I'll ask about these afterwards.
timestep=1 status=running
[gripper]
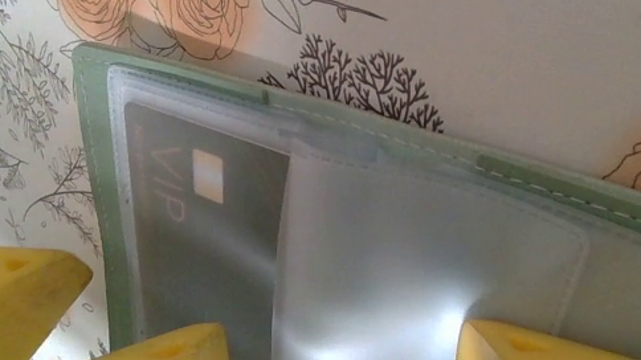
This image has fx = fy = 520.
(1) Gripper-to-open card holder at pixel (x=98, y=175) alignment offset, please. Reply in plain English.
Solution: About 6.4 cm left and 0.8 cm up.
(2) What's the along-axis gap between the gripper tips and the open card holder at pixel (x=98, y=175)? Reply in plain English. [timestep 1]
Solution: Something like 5.1 cm.
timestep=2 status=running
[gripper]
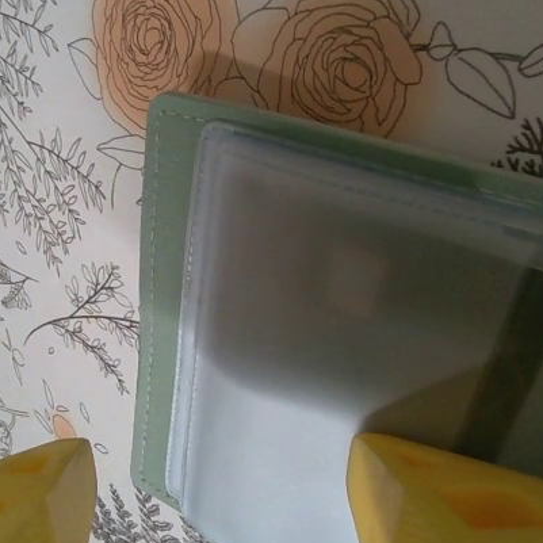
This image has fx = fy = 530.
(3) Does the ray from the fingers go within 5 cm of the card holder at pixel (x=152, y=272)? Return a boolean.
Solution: true
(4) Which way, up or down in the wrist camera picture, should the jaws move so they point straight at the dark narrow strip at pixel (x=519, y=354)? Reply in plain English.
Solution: Looks like up.
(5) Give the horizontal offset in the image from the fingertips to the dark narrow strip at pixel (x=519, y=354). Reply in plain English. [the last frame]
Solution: Around 4.1 cm right.
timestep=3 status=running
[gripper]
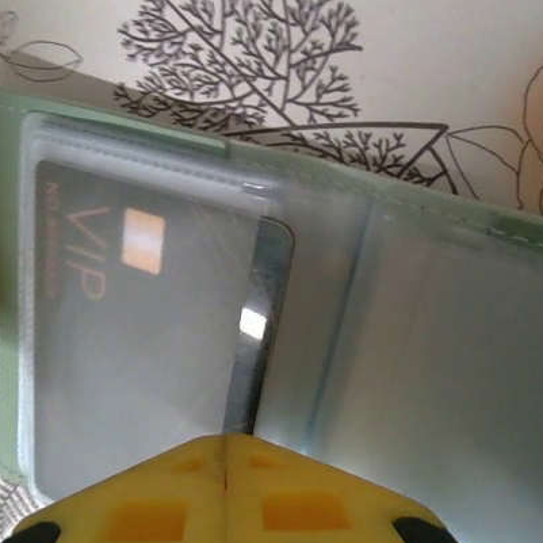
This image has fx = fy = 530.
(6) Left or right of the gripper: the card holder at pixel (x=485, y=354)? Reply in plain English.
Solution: That's right.
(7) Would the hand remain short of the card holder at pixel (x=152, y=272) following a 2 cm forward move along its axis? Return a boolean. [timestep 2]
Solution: true
